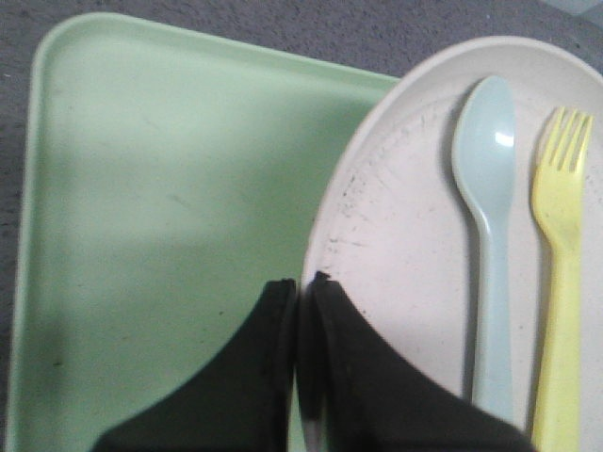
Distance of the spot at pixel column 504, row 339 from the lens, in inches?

6.7 in

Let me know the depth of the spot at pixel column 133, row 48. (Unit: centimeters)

21.6 cm

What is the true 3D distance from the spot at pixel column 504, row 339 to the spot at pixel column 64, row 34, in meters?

0.213 m

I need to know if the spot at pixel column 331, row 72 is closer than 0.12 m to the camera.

no

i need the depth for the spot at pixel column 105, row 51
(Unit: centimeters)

20.9 cm

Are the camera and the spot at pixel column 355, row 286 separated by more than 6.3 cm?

yes

